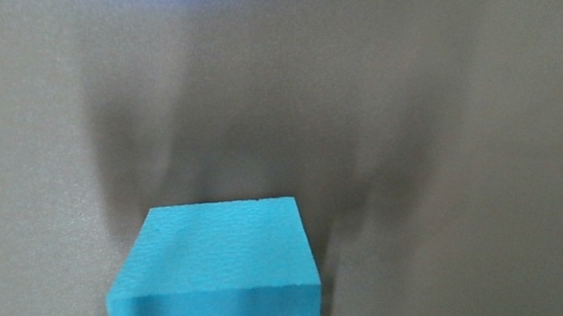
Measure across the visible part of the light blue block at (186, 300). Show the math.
Physical size ≈ 5.7 cm
Opposite edges: (107, 300), (319, 300)
Size in pixels = 319 − 107 = 212 px
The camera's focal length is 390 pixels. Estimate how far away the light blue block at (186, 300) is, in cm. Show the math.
Distance = focal length × physical size ÷ size in pixels = 390 × 5.7 ÷ 212 = 10.5 cm
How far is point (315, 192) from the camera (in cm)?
16.1
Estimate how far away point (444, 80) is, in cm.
15.3
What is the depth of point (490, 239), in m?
0.182
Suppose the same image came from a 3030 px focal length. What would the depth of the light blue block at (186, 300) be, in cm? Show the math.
Distance = focal length × physical size ÷ size in pixels = 3030 × 5.7 ÷ 212 = 81.5 cm
